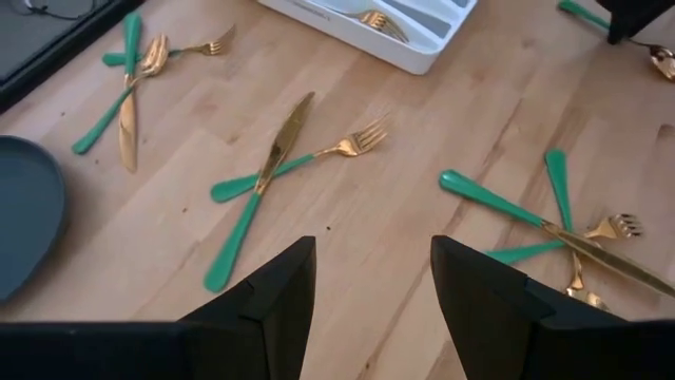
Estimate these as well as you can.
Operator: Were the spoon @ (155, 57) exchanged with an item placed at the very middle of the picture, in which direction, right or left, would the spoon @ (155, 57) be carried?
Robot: right
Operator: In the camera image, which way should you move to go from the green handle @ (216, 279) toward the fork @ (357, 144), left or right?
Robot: right
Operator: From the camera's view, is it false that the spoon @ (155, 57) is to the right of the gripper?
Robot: yes
